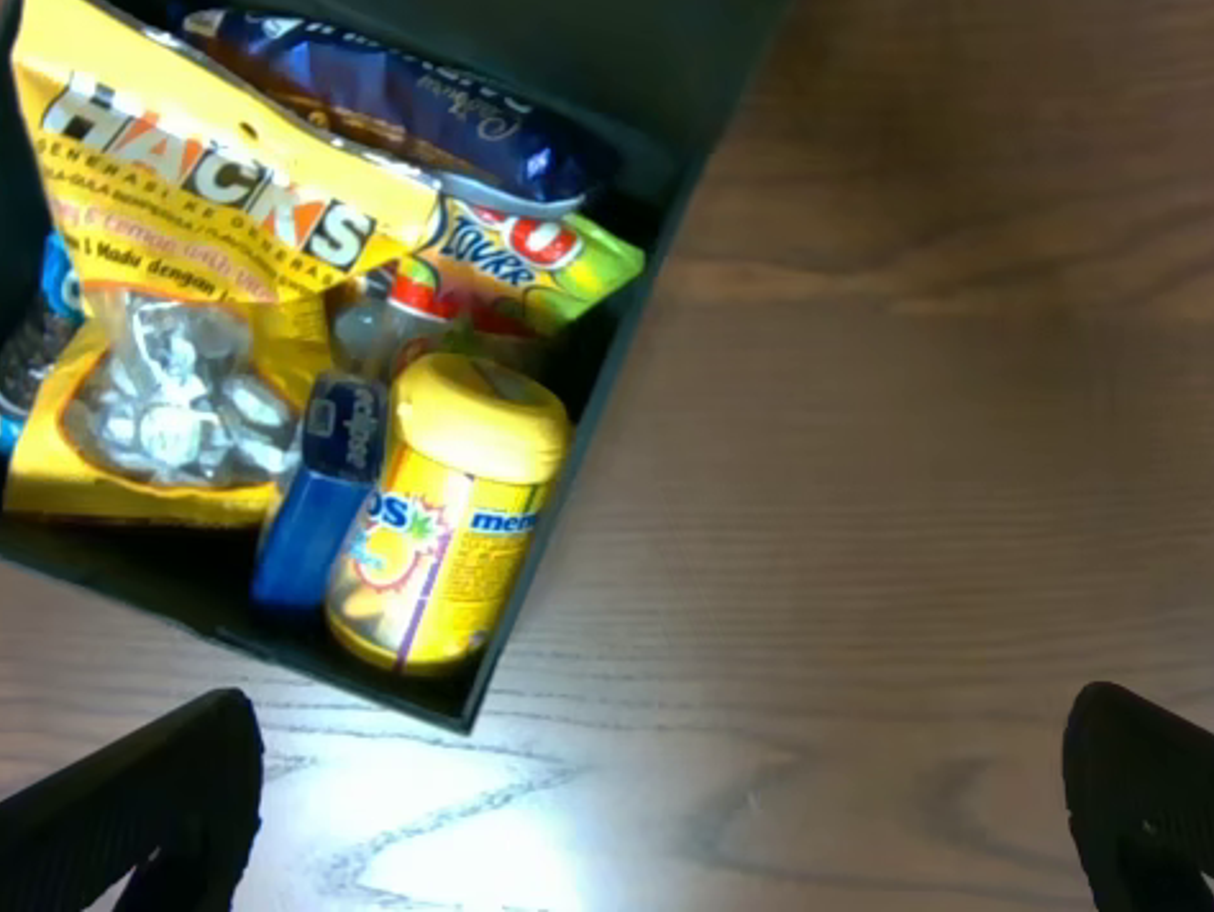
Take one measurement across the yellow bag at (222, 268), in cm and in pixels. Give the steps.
Physical size ≈ 13.8 cm
Endpoints: (218, 524), (226, 76)
Apparent size = √((226 - 218)² + (524 - 76)²) = 448 px
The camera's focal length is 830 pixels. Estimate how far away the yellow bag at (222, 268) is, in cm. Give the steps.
Distance = focal length × physical size / apparent size = 830 × 13.8 / 448 = 25.6 cm
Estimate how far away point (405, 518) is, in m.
0.24
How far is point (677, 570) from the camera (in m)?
0.33
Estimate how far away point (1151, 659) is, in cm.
34.1
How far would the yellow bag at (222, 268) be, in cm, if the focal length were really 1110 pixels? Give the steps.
Distance = focal length × physical size / apparent size = 1110 × 13.8 / 448 = 34.2 cm
